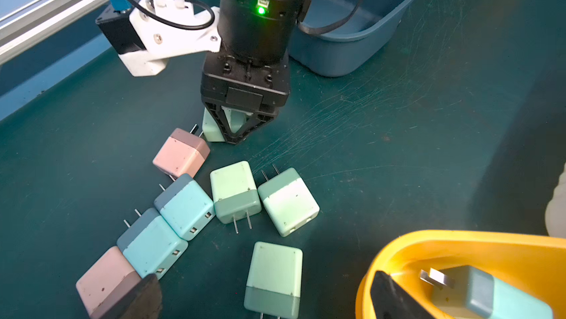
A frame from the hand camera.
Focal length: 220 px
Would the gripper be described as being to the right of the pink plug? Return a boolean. True
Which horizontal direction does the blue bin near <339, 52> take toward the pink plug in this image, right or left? Left
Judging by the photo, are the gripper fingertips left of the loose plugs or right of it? Right
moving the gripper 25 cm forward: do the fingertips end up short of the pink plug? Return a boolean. False
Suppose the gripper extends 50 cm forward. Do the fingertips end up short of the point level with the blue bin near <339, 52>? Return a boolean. False
